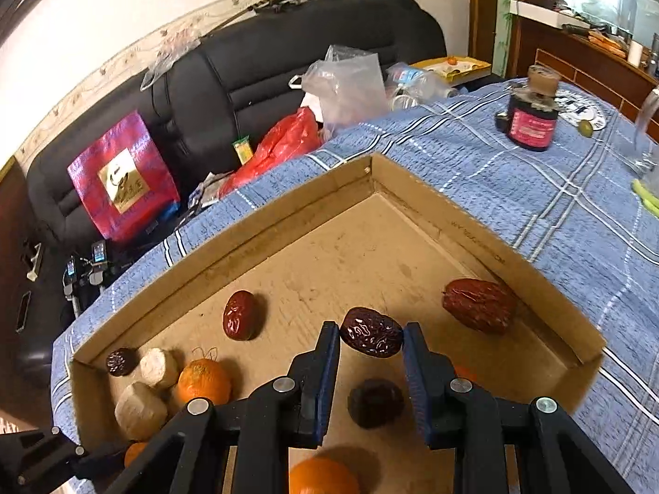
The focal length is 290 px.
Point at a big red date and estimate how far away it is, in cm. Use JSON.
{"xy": [479, 304], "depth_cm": 14.5}
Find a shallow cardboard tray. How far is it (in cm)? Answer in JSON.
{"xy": [388, 260], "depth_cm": 19.1}
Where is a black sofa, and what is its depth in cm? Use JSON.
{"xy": [287, 68], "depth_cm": 77.2}
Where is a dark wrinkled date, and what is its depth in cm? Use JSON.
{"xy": [370, 338], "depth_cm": 11.5}
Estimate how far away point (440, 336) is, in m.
0.16
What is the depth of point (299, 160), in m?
0.25
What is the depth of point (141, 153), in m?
0.60
